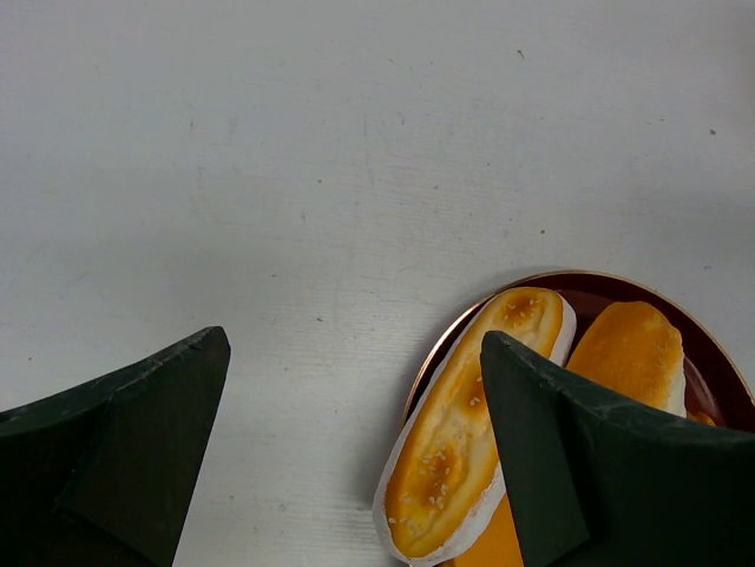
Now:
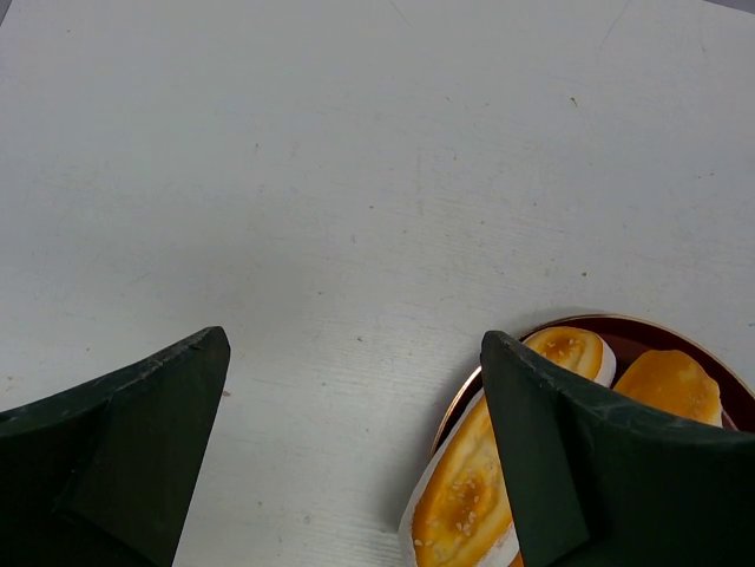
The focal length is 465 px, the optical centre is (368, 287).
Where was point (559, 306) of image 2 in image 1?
[520, 266]
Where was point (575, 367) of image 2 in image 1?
[537, 328]
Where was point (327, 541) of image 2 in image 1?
[304, 526]
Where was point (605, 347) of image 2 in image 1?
[565, 304]
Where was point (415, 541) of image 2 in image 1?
[389, 519]
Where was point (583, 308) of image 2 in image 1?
[544, 267]
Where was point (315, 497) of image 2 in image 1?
[288, 484]
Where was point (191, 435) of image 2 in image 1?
on the gripper
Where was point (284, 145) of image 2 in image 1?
[222, 122]
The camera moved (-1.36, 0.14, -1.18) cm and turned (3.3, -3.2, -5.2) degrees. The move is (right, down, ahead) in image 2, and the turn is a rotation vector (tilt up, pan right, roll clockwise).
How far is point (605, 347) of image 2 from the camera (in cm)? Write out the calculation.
Match in image 1: (565, 304)
Lens distortion: small
Corrected for the turn = (565, 304) rotated by (-3.3, 3.2, 5.2) degrees = (594, 351)
Shift in x = 594 - 605 = -11 px
Pixels from centre = 594 - 368 = 226 px
Depth = (focal length * move right - pixels from centre * move ahead) / shift = (465 * (-1.36) - 226 * (-1.18)) / (-11) = (-632.4 - (-266.68)) / (-11) = -365.72 / (-11) = 33.2 cm
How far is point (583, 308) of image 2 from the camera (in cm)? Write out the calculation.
Match in image 1: (544, 267)
Lens distortion: small
Corrected for the turn = (544, 267) rotated by (-3.3, 3.2, 5.2) degrees = (574, 311)
Shift in x = 574 - 583 = -9 px, too small to triangulate
Depth by eye ≈ 38.8 cm
